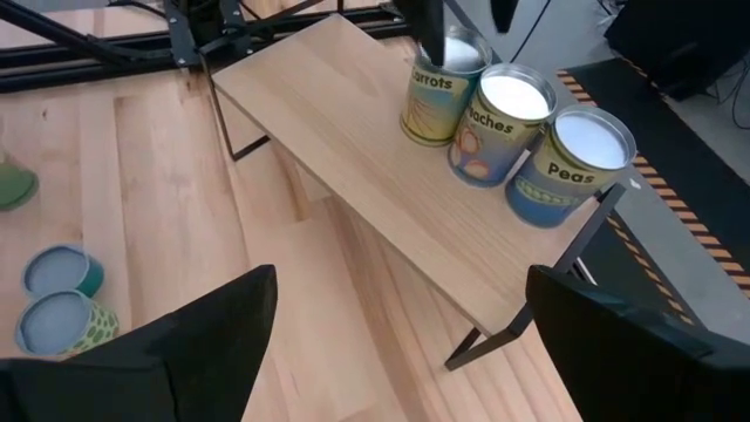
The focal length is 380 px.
Taking image rows numbered from the top, is the row of the green-labelled can @ (66,324) minus the row of the silver-topped can @ (441,83) negative or positive?
Answer:
positive
Suppose the picture is spun 180°: on which side of the green-labelled can @ (66,324) does the silver-topped can @ (441,83) land, right or left?
Answer:
left
If y increases upward from the bottom of the image, is the y of the green-labelled can @ (66,324) minus the y of the silver-topped can @ (441,83) negative or positive?
Answer:
negative
If the silver-topped can @ (441,83) and the green-labelled can @ (66,324) swapped places, which way would the green-labelled can @ (66,324) have to move across the image, left or right?
Answer:
right
